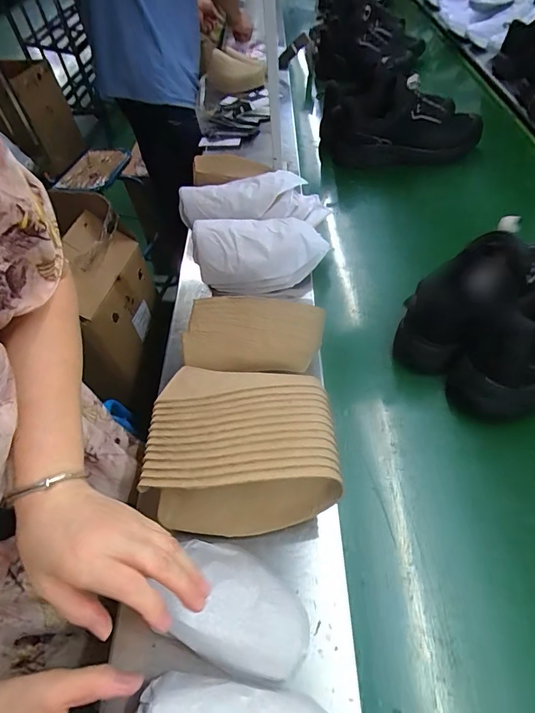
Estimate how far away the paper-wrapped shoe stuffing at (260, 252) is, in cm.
68.1
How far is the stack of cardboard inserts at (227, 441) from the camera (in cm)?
46.8
